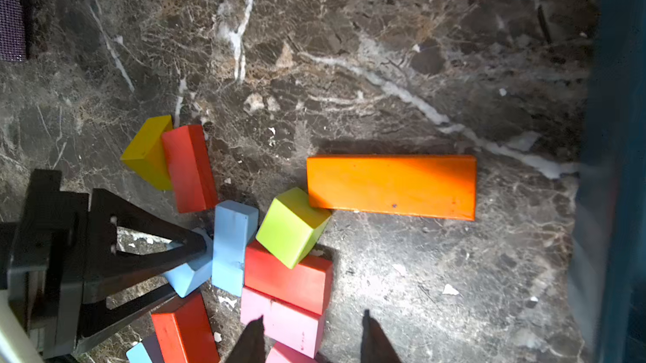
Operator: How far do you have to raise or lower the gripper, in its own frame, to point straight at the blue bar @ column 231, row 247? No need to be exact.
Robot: Down: 52mm.
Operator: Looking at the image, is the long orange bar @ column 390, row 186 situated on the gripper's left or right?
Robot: Right.
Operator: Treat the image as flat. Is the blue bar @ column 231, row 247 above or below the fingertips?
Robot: Above.
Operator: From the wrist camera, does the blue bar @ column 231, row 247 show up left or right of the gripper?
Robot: Left.
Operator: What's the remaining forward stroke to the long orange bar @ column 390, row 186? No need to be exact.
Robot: 73mm.
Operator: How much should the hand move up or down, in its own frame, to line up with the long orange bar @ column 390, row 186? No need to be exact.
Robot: Up: 10mm.
